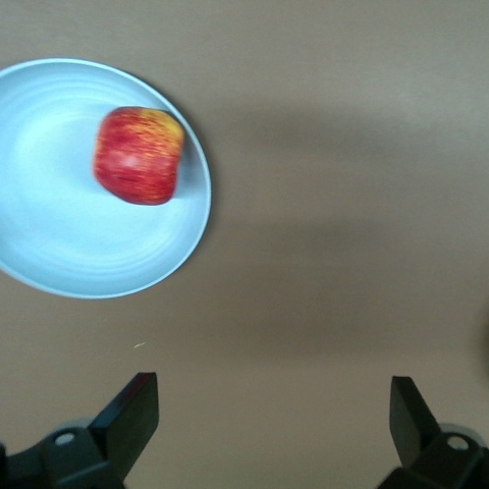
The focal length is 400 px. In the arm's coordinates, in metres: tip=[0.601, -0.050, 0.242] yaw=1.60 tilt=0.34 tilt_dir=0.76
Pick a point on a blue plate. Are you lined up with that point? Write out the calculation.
Blue plate: pixel (31, 234)
Where the gripper would land: (230, 231)
Gap right in the image ≈ -0.174 m
Gap up in the image ≈ 0.016 m
Image right, in the arm's axes = (cos(yaw), sin(yaw)) = (cos(1.60), sin(1.60)) = (-0.029, 1.000)
Image up, in the arm's axes = (-sin(yaw), cos(yaw)) = (-1.000, -0.029)
Move = gap right · image right + gap up · image up = -0.174 · (-0.029, 1.000) + 0.016 · (-1.000, -0.029) = (-0.011, -0.174) m
New position = tip + move = (0.601, -0.050) + (-0.011, -0.174) = (0.590, -0.224) m
Length of the move = √((-0.011)² + (-0.174)²) = 0.174 m
Lined up (within 0.02 m)? 0.174 ≥ 0.02, so no
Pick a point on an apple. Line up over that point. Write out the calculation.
Apple: pixel (139, 154)
Where the gripper would land: (230, 231)
Gap right in the image ≈ -0.064 m
Gap up in the image ≈ 0.086 m
Image right, in the arm's axes = (cos(yaw), sin(yaw)) = (cos(1.60), sin(1.60)) = (-0.029, 1.000)
Image up, in the arm's axes = (-sin(yaw), cos(yaw)) = (-1.000, -0.029)
Move = gap right · image right + gap up · image up = -0.064 · (-0.029, 1.000) + 0.086 · (-1.000, -0.029) = (-0.084, -0.066) m
New position = tip + move = (0.601, -0.050) + (-0.084, -0.066) = (0.517, -0.116) m
Length of the move = √((-0.084)² + (-0.066)²) = 0.107 m
Lined up already (within 0.02 m)? 0.107 ≥ 0.02, so no
